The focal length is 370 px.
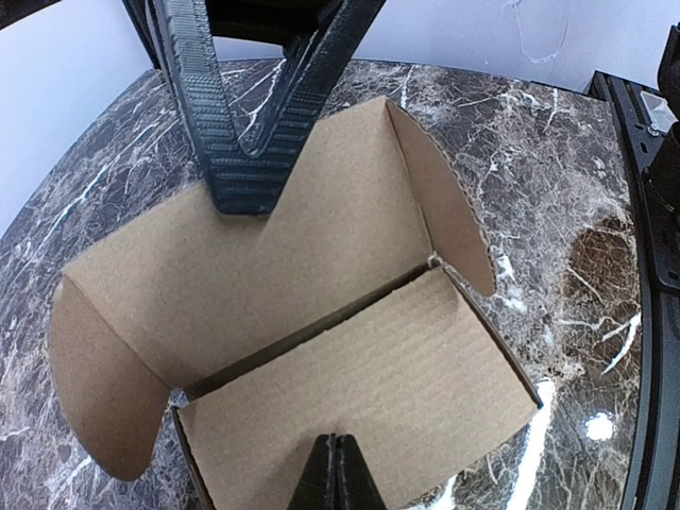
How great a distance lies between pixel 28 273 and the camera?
0.315 metres

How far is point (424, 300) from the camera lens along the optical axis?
0.115 m

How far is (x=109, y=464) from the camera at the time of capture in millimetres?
75

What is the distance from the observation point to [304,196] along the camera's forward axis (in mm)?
96

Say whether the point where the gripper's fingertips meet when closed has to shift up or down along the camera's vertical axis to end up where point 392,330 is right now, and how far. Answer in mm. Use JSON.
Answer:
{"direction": "up", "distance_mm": 31}

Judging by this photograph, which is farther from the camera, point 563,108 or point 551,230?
point 563,108

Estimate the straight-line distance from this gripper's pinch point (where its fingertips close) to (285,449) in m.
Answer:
0.017

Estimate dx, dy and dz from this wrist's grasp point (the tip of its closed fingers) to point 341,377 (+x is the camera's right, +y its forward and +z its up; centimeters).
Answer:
(0.1, 1.4, 1.8)

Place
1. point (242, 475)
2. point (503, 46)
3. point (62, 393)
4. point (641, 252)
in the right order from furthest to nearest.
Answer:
point (503, 46) → point (641, 252) → point (242, 475) → point (62, 393)

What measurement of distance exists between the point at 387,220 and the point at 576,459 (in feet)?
0.608

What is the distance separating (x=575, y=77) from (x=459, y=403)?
0.475 m

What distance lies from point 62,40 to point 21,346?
0.468 metres

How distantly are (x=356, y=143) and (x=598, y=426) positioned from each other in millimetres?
213

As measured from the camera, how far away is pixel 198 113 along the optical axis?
7.5cm

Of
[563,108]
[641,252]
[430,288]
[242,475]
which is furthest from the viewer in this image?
[563,108]

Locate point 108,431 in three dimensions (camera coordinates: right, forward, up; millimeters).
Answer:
(-61, 79, -48)

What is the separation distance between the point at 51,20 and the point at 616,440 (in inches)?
31.48

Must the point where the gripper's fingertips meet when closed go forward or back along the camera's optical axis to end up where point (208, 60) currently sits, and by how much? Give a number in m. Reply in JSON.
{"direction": "back", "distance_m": 0.021}

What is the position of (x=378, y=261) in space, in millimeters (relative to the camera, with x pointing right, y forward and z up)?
(15, 114, -2)

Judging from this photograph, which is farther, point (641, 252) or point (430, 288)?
point (641, 252)

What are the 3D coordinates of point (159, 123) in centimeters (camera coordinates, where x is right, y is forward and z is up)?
(-21.9, 41.2, 17.0)

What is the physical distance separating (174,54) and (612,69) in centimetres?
51.5

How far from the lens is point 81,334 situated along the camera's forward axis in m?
0.080

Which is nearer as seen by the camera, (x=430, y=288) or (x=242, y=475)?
(x=242, y=475)

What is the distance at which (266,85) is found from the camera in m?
0.408

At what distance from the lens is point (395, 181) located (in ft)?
0.338

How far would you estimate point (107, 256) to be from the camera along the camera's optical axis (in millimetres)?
83
